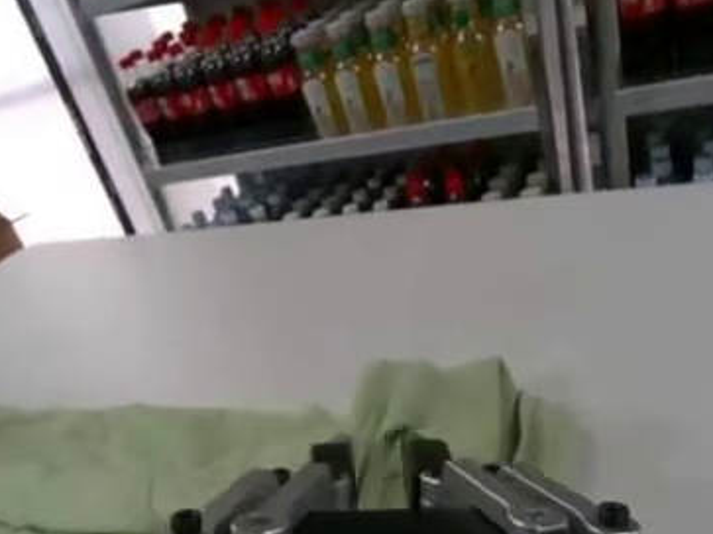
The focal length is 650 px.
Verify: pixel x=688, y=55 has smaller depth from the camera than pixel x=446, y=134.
Yes
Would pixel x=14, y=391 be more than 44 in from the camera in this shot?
No
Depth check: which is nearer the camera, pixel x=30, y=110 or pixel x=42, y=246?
Pixel x=42, y=246
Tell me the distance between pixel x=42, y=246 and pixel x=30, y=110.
75.6 in
